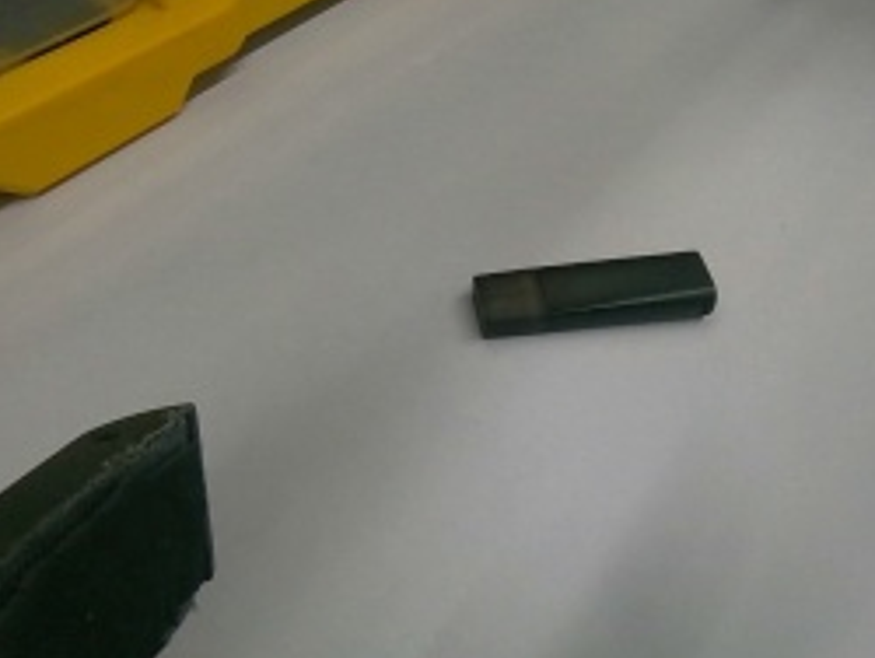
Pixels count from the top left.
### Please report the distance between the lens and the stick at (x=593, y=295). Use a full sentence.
Measured from the camera, the stick at (x=593, y=295) is 19.0 centimetres away.

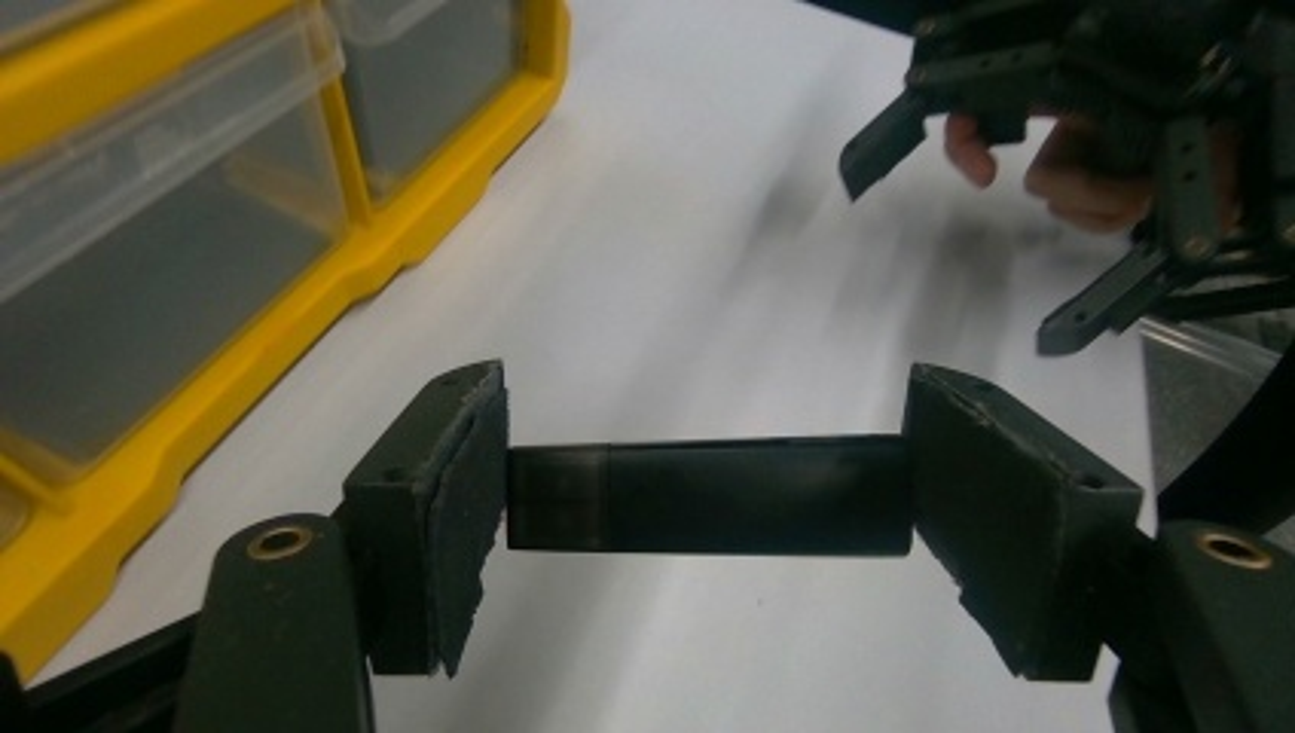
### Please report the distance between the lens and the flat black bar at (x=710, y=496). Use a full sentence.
Measured from the camera, the flat black bar at (x=710, y=496) is 8.4 centimetres away.

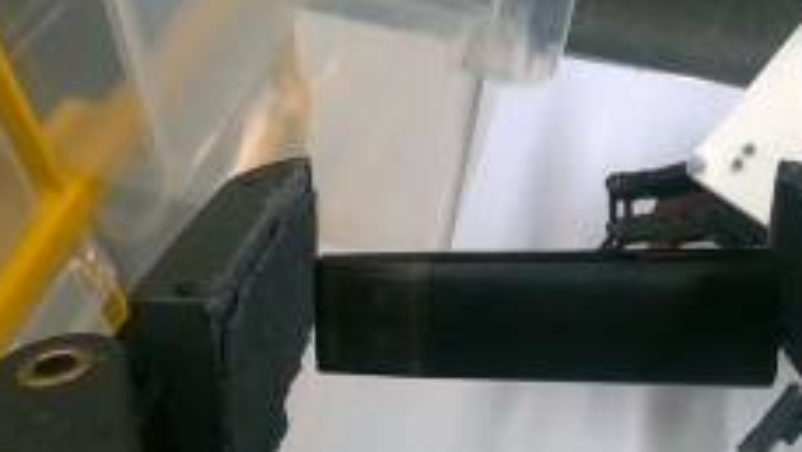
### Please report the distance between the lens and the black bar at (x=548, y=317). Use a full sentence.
Measured from the camera, the black bar at (x=548, y=317) is 8.2 centimetres away.

